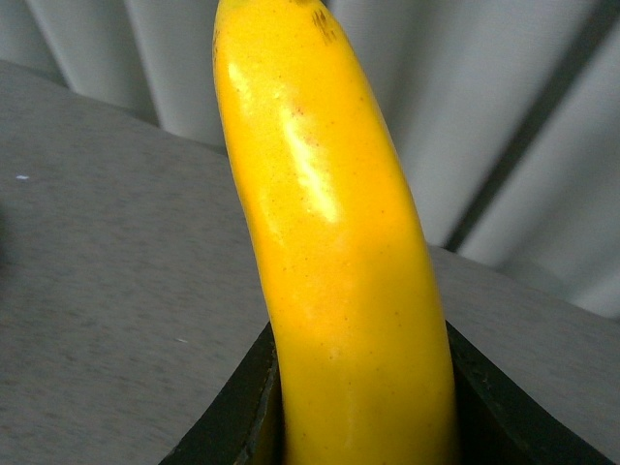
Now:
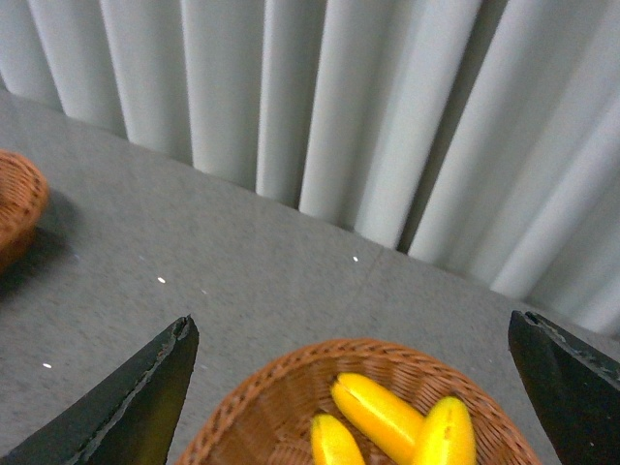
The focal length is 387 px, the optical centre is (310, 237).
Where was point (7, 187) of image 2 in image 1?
out of view
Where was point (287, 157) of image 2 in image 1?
hidden
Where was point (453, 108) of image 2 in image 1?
[580, 46]
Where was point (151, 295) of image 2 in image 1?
[104, 355]
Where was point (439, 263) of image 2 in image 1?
[504, 263]
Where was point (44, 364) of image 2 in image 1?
out of view
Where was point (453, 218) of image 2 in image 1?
[540, 215]
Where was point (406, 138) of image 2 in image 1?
[480, 99]
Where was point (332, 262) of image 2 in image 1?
hidden
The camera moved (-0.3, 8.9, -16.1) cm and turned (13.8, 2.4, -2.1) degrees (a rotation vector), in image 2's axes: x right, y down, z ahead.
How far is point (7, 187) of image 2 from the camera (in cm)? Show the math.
Same point in image 1: out of view, so can't triangulate
Depth: about 47.3 cm
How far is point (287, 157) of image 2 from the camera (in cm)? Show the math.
Same point in image 1: hidden, so can't triangulate
Depth: about 54.6 cm
